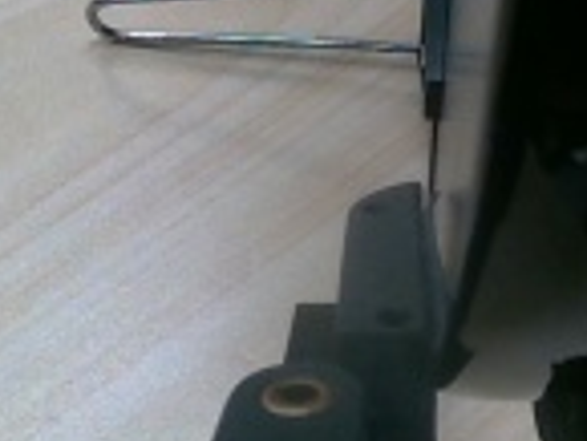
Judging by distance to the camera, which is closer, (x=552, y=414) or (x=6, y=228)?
(x=552, y=414)

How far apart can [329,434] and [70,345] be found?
10.0cm

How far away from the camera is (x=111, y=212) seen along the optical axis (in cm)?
17.2

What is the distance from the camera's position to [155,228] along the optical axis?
0.561 feet

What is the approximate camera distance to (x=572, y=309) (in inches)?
2.54

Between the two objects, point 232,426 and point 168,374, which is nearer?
point 232,426

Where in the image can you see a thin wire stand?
[240, 10]

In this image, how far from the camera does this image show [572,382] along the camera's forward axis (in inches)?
2.97

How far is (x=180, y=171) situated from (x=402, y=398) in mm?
108

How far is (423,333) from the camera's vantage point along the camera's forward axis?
3.15 inches

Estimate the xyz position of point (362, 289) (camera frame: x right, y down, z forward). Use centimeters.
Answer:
(0.7, 0.7, 8.7)

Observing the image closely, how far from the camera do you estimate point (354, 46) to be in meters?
0.194

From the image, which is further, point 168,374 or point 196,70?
point 196,70

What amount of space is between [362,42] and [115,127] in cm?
5.6

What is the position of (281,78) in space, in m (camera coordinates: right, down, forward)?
(-0.002, -0.030, 0.189)

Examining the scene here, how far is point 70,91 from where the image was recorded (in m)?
0.182

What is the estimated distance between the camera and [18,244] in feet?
0.547
